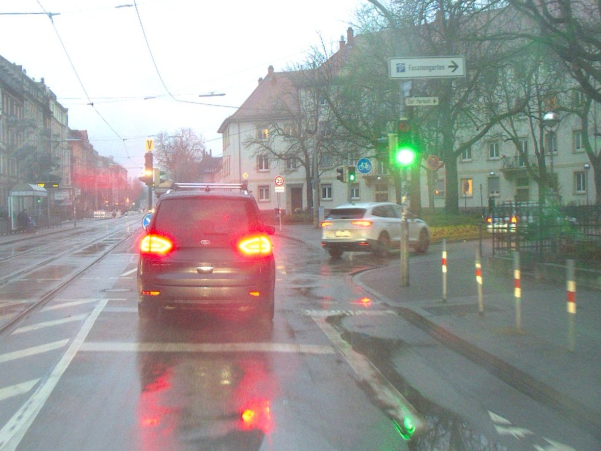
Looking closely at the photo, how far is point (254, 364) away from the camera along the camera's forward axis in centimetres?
791

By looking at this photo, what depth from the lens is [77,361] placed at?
7.91 metres

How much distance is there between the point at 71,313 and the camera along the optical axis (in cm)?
1109

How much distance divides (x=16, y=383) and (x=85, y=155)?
20.7 metres

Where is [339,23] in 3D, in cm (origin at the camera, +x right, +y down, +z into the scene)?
(75, -371, 1527)

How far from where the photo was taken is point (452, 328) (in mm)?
10103

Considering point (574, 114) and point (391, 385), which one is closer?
point (391, 385)

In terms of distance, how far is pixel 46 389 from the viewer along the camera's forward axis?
6.69m

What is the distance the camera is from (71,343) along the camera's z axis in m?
8.98

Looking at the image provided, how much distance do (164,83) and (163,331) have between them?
747 inches

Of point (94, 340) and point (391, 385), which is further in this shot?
point (94, 340)

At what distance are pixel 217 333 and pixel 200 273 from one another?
0.73 metres

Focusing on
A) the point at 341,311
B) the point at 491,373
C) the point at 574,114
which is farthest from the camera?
the point at 574,114

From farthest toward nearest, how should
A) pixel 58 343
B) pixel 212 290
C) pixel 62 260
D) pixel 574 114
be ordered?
1. pixel 574 114
2. pixel 62 260
3. pixel 212 290
4. pixel 58 343

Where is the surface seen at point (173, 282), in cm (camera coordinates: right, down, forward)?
(-154, 65, 954)

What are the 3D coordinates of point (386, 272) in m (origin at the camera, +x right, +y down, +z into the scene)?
(1.97, 1.04, 18.46)

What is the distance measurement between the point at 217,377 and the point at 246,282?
114 centimetres

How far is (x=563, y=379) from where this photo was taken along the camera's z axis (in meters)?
7.03

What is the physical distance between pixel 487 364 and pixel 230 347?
288cm

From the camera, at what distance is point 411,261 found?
22.5 meters

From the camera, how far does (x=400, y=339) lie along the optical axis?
31.7 feet

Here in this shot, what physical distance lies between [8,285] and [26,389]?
70.2ft

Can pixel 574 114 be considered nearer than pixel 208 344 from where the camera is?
No
